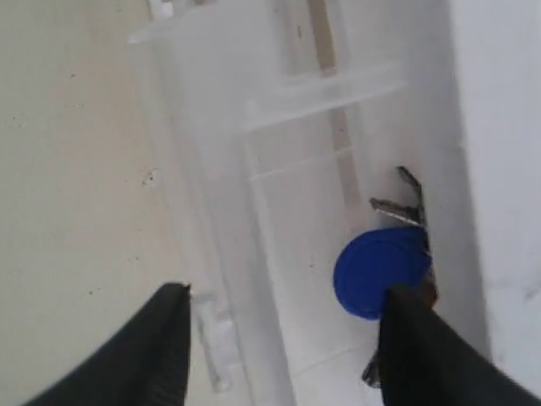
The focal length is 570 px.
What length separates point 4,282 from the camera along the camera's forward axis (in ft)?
1.005

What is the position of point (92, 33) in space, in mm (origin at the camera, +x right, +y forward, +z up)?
(-90, 293, 86)

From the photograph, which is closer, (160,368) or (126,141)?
(160,368)

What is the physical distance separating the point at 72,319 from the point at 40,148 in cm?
9.4

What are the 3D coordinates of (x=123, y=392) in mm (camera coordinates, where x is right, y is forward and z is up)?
(-20, 81, -25)

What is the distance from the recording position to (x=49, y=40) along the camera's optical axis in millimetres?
288

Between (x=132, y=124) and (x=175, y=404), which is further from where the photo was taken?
(x=132, y=124)

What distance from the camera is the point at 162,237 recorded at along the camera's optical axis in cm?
33.0

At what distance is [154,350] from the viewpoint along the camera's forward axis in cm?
9.0

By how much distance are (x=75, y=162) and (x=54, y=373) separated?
116mm

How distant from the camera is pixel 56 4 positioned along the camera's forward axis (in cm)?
28.5

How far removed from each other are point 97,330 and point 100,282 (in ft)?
0.090

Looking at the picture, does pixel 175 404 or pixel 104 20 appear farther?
pixel 104 20

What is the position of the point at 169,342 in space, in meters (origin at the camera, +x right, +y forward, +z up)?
(-0.016, 0.092, -0.022)

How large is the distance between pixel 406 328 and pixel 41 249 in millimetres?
255

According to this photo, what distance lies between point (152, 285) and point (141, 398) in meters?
0.263

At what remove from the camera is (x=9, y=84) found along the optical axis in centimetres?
28.6

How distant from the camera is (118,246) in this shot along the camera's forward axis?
32.3 cm

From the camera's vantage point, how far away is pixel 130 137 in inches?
12.28

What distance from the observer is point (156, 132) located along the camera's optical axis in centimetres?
31.6

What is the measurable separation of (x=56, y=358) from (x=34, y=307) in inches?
1.26
